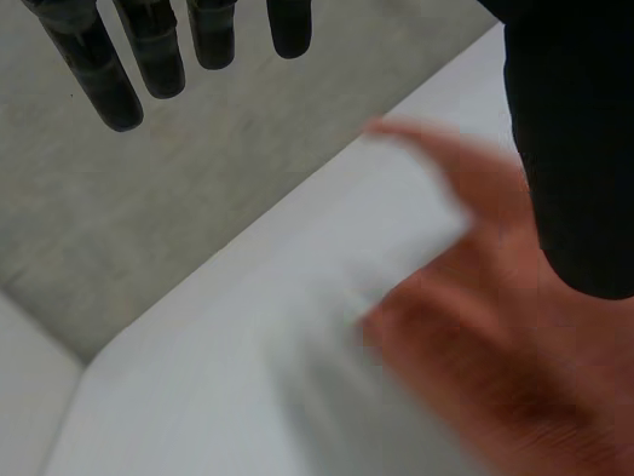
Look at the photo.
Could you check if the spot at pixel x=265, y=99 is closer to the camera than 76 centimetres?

yes

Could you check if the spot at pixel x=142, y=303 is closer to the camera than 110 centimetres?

yes

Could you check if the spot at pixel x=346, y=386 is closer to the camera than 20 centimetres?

no

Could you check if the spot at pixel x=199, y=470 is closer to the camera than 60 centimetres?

yes

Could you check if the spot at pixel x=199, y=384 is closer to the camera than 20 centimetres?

no

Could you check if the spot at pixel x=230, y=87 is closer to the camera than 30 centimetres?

no

